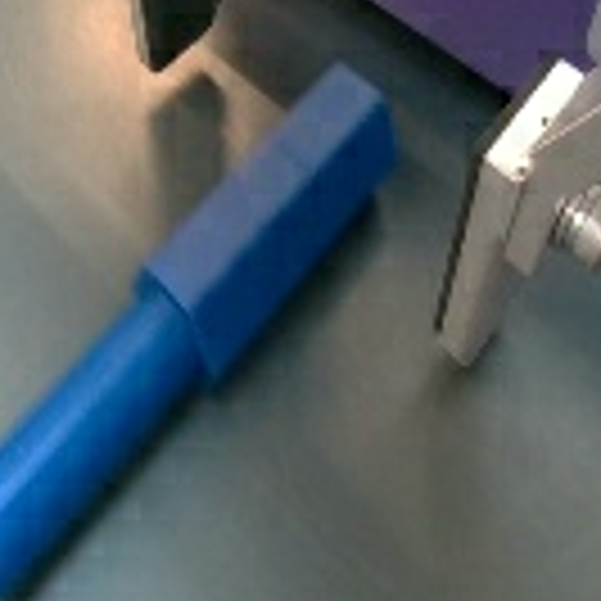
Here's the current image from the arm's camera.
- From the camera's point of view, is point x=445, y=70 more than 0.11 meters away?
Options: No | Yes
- Yes
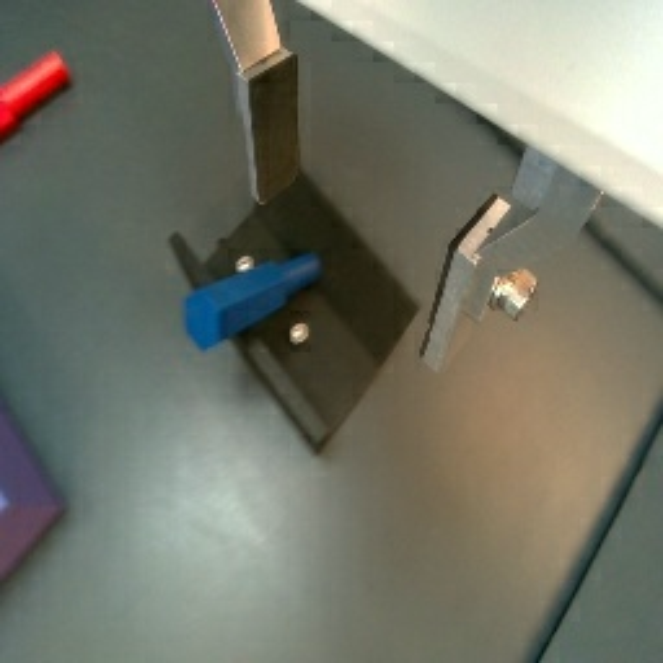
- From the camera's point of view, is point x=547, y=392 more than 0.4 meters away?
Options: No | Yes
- No
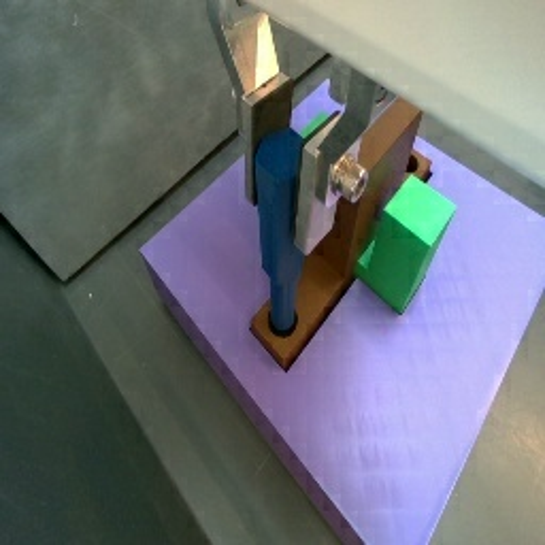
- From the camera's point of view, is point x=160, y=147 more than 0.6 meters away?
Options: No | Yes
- No
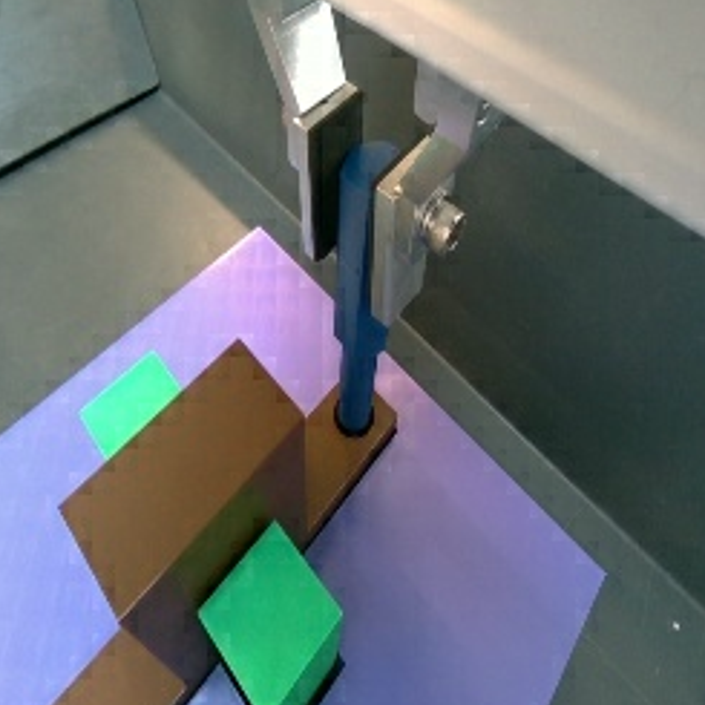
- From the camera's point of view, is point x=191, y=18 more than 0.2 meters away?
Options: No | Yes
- Yes
